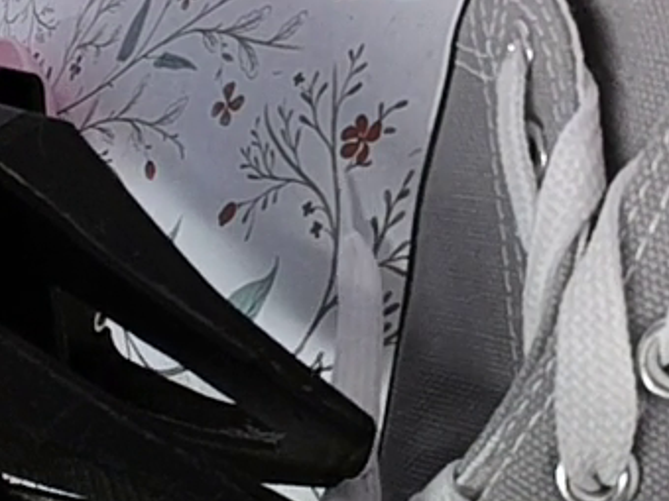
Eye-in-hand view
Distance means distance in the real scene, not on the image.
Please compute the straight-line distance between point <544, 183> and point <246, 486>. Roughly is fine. 5 centimetres
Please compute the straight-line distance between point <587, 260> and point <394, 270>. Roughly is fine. 8 centimetres
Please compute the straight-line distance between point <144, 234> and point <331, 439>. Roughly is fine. 4 centimetres
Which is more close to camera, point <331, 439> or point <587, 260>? Point <587, 260>
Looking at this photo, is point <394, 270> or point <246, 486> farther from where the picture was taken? Point <394, 270>
